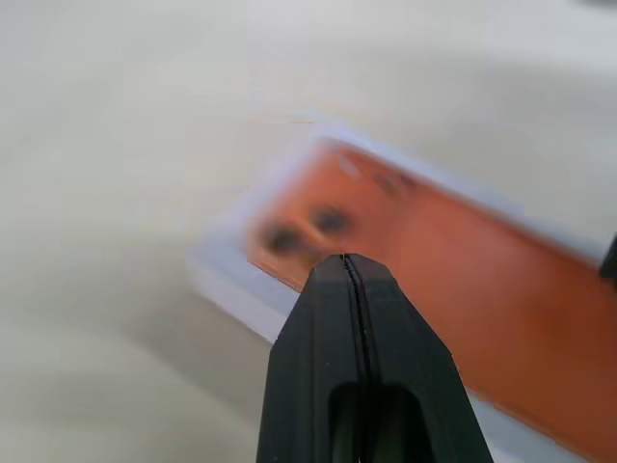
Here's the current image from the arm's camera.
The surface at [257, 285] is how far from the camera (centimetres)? 11.6
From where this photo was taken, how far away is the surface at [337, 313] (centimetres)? 6.8
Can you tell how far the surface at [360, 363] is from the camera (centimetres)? 6.1
